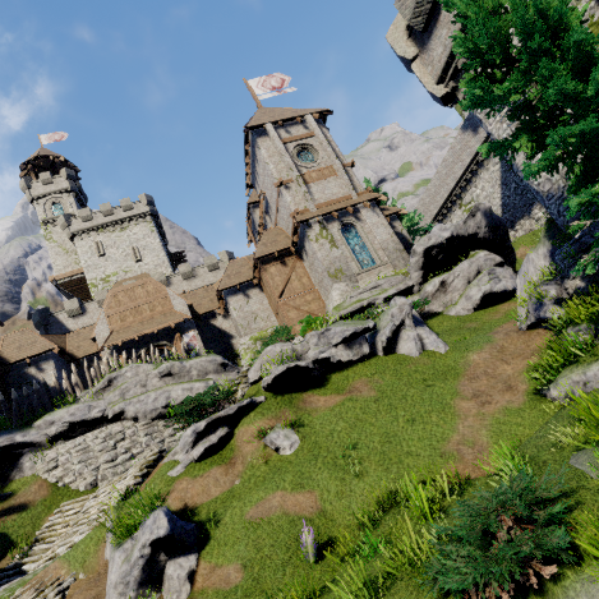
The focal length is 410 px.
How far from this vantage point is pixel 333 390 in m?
15.4

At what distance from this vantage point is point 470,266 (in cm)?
2131

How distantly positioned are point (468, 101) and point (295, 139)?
24.0 metres

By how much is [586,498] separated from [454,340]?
12175 mm

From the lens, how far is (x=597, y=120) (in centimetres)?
746

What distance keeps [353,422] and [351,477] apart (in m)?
2.36

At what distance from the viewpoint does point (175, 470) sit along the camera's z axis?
43.6 feet

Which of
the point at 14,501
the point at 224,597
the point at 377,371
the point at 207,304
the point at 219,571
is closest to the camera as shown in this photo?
the point at 224,597

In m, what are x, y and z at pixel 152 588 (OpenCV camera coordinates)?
(-3.24, 6.45, 9.40)

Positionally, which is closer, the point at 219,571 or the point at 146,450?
the point at 219,571

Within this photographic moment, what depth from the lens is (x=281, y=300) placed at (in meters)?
29.0

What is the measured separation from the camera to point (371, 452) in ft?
37.9

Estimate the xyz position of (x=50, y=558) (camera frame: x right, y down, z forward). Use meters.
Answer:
(-7.71, 8.10, 13.42)

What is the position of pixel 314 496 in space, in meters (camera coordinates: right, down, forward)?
(0.44, 5.15, 10.66)

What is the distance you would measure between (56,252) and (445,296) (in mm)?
53702

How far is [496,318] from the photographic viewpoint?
18452 mm

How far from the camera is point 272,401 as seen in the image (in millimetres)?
14997

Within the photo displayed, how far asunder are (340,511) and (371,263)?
19.7m

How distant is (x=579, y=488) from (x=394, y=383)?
29.8 feet

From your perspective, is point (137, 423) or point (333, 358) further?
point (137, 423)

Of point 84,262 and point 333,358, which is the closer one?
point 333,358

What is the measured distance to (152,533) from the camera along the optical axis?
9615mm

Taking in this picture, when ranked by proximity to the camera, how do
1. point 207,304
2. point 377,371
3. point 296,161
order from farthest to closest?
point 207,304, point 296,161, point 377,371
